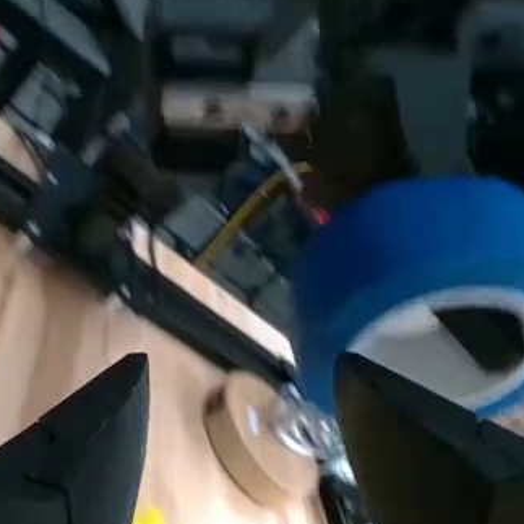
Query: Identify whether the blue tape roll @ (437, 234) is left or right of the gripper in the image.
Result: Right, as far as I can tell.
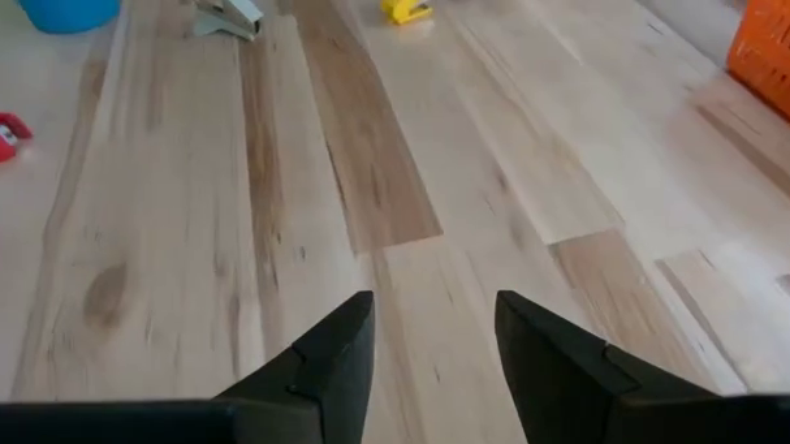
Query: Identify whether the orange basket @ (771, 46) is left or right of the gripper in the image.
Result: Right, as far as I can tell.
